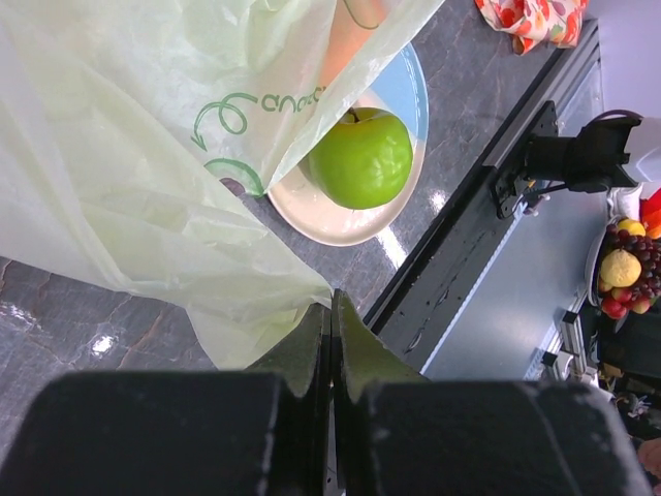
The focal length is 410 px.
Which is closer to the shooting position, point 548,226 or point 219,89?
point 219,89

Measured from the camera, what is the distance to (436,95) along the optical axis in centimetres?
44.4

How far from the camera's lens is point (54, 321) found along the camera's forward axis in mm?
245

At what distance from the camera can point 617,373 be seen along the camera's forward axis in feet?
8.248

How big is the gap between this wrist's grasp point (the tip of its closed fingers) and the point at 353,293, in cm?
27.6

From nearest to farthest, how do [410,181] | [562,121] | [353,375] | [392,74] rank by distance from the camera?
[353,375] < [392,74] < [410,181] < [562,121]

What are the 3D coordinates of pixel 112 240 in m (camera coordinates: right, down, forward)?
(-0.085, -0.004, 0.153)

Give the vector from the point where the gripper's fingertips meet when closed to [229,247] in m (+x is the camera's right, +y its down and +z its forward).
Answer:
(-0.038, -0.019, 0.002)

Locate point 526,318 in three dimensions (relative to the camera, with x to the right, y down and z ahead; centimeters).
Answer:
(35.6, 13.0, 75.6)

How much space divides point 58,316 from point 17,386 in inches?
1.81

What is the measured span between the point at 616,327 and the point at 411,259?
8.258ft

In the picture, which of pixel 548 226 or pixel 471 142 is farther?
pixel 548 226

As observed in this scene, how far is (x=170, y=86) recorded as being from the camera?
0.194 m

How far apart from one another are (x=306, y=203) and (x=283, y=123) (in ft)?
0.459

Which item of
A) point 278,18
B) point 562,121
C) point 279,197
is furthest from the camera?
point 562,121

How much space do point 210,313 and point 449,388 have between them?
0.141 metres

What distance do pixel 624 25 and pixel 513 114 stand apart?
31.8 cm

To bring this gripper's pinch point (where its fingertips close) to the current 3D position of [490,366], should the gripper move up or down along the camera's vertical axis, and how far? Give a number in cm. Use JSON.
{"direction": "down", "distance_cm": 18.1}

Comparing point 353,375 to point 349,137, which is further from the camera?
point 349,137

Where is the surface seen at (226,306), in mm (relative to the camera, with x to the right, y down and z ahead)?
(-42, 22, 155)

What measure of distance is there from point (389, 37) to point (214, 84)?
8.9 centimetres

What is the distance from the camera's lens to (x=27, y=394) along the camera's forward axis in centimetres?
24.4

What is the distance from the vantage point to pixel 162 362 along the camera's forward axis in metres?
0.297

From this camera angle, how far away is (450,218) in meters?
0.520

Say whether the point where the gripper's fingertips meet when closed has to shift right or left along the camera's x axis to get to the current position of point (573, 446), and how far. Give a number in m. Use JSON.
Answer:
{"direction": "right", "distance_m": 0.020}

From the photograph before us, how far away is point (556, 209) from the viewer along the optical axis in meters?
0.739

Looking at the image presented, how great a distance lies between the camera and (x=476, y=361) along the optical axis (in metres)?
0.650
